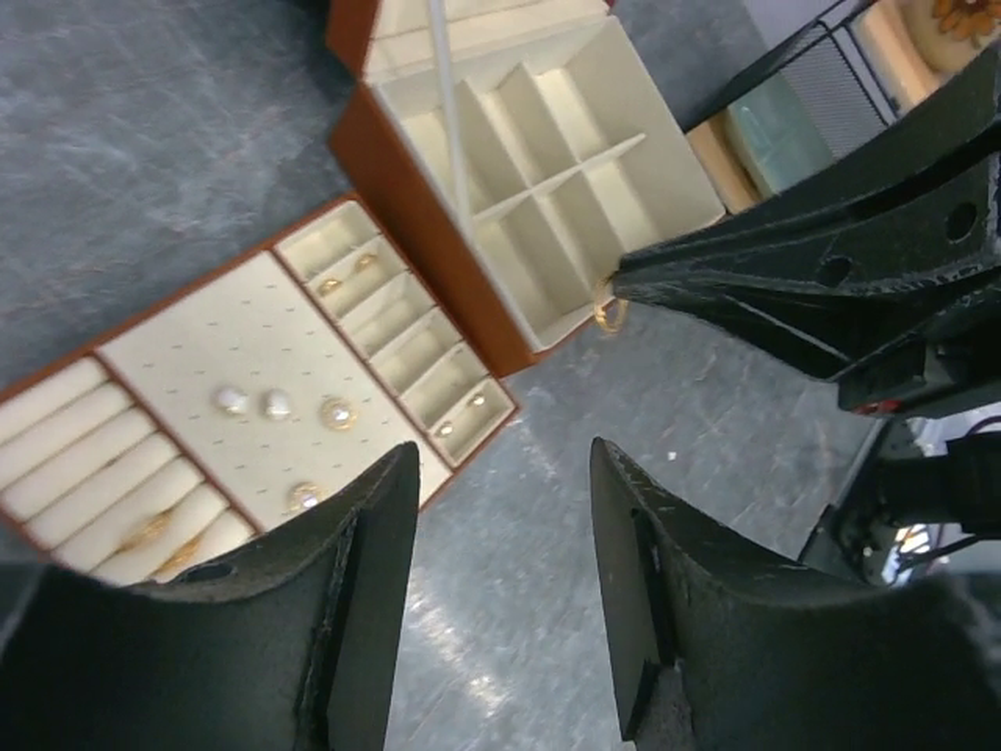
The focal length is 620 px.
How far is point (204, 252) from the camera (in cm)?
30.5
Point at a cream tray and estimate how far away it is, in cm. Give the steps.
Pixel: (213, 418)
Edge pixels: (40, 548), (445, 314)
Size in pixels = √((445 - 40)² + (548 - 314)²) = 468 px
Physical size ≈ 21.0 cm
Depth = focal length × physical size / size in pixels = 620 × 21.0 / 468 = 27.8 cm
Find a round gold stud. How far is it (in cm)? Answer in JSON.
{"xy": [338, 415], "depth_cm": 30.0}
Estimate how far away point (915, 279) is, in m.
0.131
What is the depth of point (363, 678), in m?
0.094
